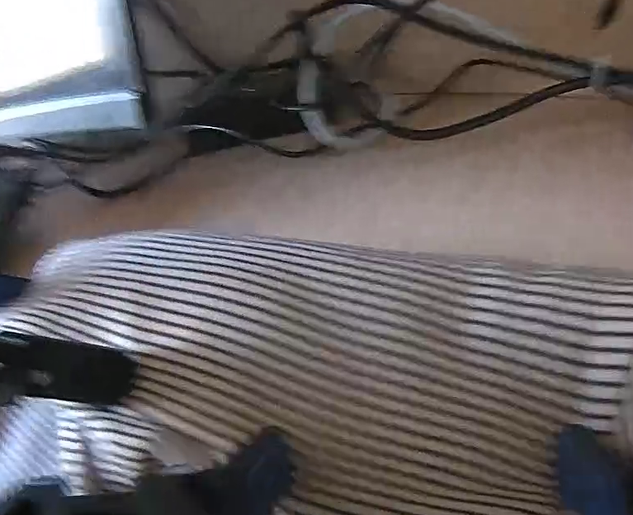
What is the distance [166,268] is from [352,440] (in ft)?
0.251

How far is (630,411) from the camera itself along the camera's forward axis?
4.73 inches

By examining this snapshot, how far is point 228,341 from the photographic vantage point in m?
0.160

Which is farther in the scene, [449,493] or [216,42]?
[216,42]

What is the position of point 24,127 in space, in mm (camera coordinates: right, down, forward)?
(-155, -68, 296)

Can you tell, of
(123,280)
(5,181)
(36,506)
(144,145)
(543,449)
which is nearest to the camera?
(36,506)

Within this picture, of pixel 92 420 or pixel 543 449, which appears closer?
pixel 543 449

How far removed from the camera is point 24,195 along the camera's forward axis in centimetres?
39.4

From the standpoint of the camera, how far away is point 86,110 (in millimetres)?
263

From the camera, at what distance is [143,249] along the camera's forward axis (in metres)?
0.204

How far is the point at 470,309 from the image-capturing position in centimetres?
15.0

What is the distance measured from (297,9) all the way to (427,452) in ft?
1.230

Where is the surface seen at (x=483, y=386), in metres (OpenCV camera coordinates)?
(0.038, 0.030, 0.139)

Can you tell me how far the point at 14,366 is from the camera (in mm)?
159

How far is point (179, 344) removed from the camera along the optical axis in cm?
16.4

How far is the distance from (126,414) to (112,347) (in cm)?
1.8

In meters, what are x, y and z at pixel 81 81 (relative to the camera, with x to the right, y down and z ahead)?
(-0.108, -0.079, 0.258)

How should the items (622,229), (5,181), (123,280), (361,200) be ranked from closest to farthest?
(123,280) < (622,229) < (361,200) < (5,181)

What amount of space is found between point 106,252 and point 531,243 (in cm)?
18.0

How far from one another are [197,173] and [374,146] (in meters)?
0.121

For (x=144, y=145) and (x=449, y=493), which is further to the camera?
(x=144, y=145)

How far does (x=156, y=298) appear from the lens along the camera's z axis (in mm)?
174

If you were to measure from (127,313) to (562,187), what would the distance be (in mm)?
221
